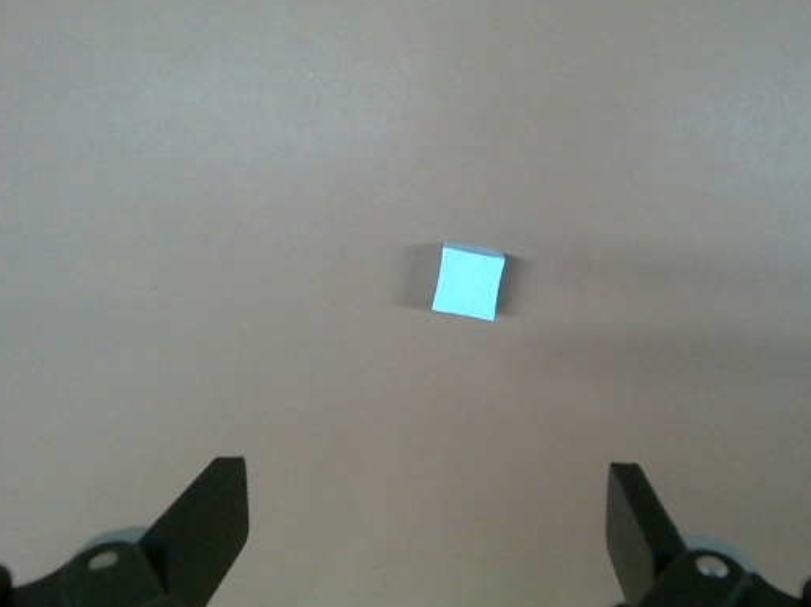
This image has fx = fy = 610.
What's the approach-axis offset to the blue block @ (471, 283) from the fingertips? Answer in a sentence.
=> I'd say 40.9 centimeters.
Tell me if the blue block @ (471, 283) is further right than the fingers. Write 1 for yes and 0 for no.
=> 1
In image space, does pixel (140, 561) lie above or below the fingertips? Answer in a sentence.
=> In the camera image, pixel (140, 561) is below the fingertips.
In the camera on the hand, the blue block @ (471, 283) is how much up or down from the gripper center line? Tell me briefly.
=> Estimate: 1.0 centimeters up.
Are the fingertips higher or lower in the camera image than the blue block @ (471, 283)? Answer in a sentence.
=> In the camera image, the fingertips appear lower than the blue block @ (471, 283).
